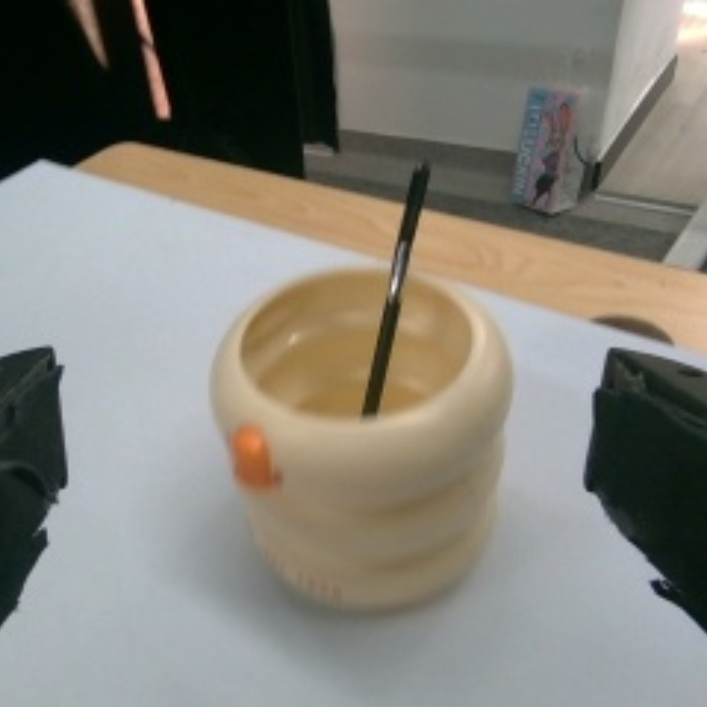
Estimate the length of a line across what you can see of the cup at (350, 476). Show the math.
Real span: about 12.4 cm
Endpoints: (337, 604), (373, 273)
Apparent span = sqrt((373 - 337)^2 + (604 - 273)^2) = 333 px
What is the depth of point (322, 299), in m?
0.25
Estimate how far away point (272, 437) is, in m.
0.19
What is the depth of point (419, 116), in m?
1.75
